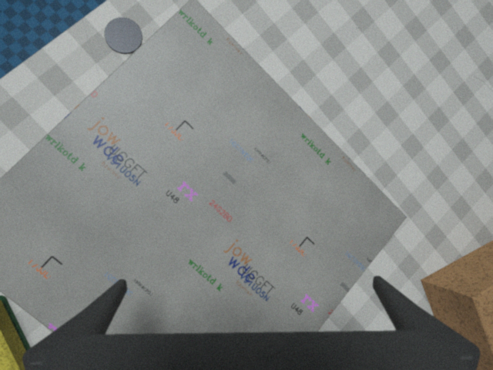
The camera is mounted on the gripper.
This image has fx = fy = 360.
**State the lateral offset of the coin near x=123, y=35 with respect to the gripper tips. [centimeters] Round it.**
Left: 8cm

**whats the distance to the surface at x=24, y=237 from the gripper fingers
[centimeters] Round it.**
13cm

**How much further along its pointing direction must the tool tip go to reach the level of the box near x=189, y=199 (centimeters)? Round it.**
7cm

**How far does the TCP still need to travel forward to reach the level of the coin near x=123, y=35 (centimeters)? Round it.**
13cm

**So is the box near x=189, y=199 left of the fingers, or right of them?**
Left

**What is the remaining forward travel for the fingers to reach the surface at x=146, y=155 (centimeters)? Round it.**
8cm

